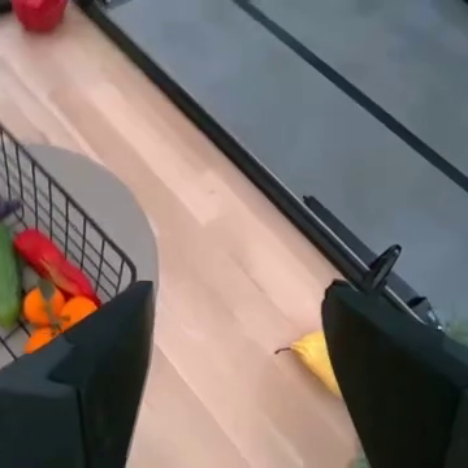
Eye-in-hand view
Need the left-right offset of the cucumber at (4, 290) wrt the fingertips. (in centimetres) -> left 21.9 centimetres
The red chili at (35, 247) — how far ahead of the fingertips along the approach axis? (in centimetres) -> about 34.8 centimetres
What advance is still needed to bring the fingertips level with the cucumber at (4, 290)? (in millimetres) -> about 301 millimetres
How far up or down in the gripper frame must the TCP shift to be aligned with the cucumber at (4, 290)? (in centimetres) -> down 15.8 centimetres
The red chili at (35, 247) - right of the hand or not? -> no
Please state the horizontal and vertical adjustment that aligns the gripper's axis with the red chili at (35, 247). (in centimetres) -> left 19.8 centimetres and down 12.8 centimetres
